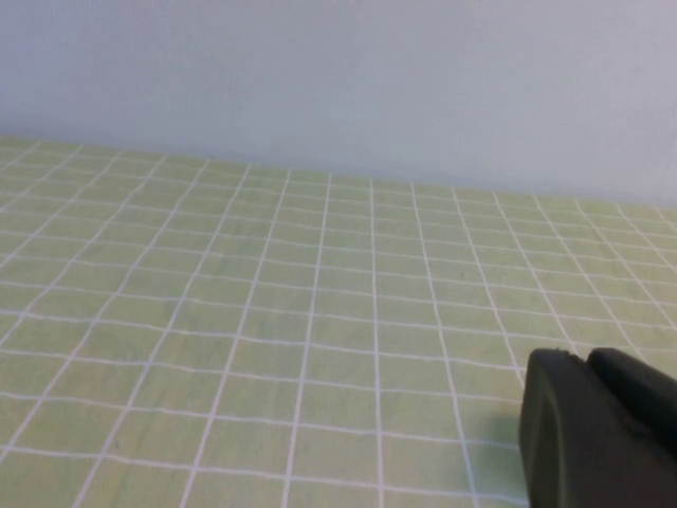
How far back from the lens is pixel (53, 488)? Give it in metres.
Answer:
It's about 0.310 metres away.
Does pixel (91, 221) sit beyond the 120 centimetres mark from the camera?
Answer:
No
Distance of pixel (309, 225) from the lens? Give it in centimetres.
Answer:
That's 62.5 centimetres.
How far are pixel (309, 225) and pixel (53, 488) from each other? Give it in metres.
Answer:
My estimate is 0.364 metres.
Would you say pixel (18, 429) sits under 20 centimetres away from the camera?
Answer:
No
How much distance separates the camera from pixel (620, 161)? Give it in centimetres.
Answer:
About 75.6 centimetres from the camera.
